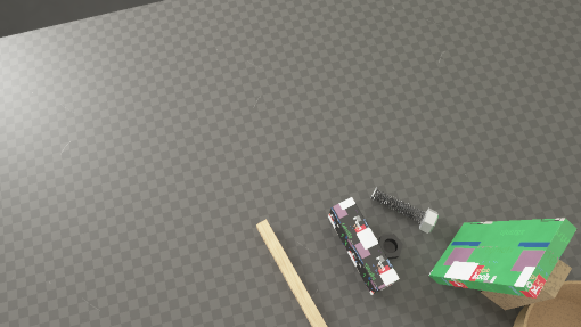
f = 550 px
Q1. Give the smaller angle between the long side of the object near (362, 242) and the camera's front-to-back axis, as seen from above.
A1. Roughly 31 deg

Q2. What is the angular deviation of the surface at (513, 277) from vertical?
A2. Roughly 19 deg

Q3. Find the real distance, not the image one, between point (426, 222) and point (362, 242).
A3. Roughly 4.1 inches

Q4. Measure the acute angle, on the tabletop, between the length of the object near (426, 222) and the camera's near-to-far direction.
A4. Roughly 66 deg

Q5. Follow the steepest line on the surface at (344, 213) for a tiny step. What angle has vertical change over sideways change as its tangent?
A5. Roughly 1 deg

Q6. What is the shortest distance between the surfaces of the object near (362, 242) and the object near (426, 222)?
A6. Roughly 1.3 inches

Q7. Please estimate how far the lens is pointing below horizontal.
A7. Roughly 70 deg

